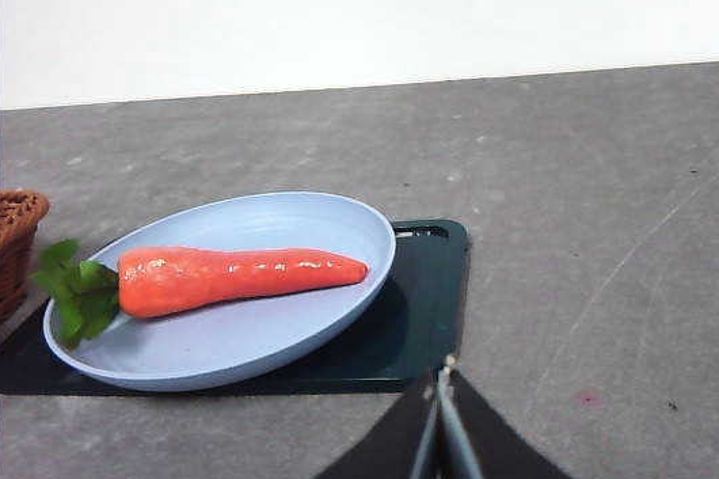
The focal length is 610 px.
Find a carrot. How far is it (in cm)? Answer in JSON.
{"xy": [162, 278], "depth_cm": 33.6}
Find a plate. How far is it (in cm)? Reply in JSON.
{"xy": [219, 343], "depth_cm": 33.3}
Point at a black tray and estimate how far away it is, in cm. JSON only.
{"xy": [403, 337], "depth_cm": 32.6}
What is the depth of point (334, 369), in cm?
30.7
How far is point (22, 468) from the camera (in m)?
0.28
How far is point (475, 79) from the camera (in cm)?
71.1
